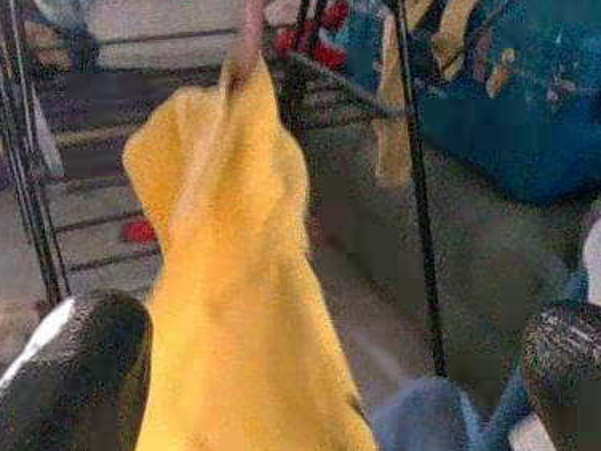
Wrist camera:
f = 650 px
Does the gap between the lens and point (582,98) exceed 1 metre? Return JSON.
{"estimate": false}
Is point (67,419) set back farther from the camera than point (469,59)? Return JSON.
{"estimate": false}
Give the depth of point (122,415) relative to the camera. Give it in metres. Round it. Return JSON.
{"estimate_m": 0.08}
Which one is less deep in the scene, point (75,301) or point (400,163)? Return JSON.
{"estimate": "point (75,301)"}
Please tell me the depth of point (494,103) as seen from the camera. Give it in metres. Round it. Return JSON.
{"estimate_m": 0.92}
